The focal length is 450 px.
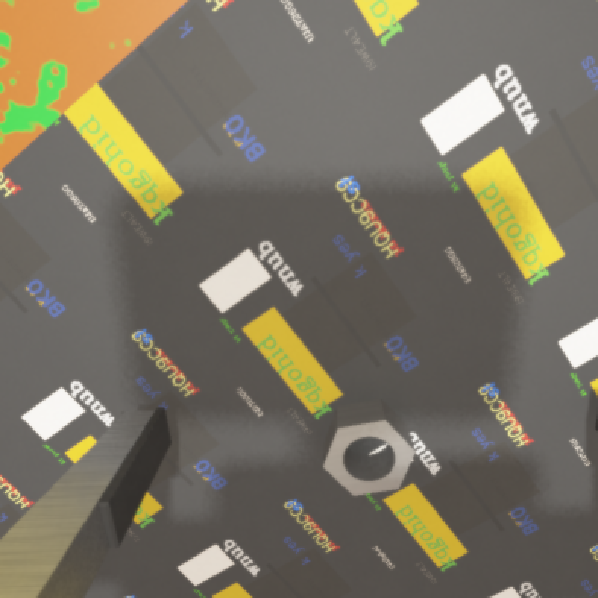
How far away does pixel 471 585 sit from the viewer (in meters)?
0.107

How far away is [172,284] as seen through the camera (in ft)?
0.296

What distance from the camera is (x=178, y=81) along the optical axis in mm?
79

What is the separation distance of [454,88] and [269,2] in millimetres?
34

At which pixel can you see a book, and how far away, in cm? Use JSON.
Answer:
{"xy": [357, 234], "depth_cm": 8.4}

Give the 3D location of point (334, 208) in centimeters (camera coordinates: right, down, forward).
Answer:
(0.7, -1.7, 8.3)

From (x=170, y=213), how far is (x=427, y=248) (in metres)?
0.048

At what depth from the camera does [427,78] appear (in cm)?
7.6

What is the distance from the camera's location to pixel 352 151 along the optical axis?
80 millimetres

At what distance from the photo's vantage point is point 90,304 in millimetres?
93

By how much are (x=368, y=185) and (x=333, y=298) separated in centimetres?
2.2

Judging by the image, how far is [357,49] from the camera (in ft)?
0.247

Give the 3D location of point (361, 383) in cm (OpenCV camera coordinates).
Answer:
(1.3, 1.7, 9.3)

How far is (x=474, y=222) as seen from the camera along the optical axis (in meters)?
0.082

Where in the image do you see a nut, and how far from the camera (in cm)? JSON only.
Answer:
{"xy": [372, 465], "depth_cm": 9.5}
